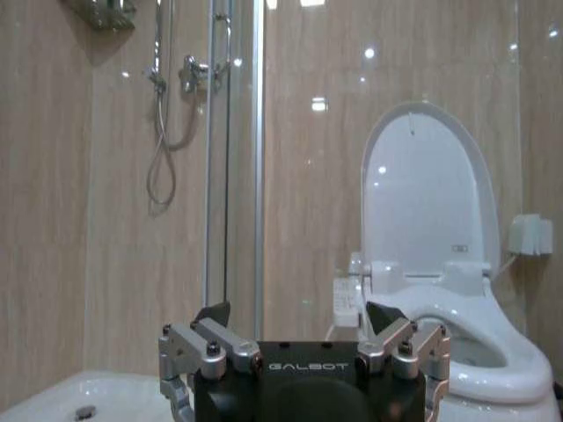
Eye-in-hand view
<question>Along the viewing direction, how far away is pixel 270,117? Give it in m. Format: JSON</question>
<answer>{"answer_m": 1.290}</answer>
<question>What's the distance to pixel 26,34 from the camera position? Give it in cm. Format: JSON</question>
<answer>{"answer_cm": 109.0}</answer>
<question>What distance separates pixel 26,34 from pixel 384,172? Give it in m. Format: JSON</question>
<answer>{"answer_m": 1.384}</answer>
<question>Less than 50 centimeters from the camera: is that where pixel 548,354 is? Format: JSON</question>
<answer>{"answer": false}</answer>
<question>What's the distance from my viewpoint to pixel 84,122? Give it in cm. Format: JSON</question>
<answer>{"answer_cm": 133.9}</answer>
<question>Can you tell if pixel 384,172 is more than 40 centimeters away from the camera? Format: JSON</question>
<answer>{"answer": true}</answer>
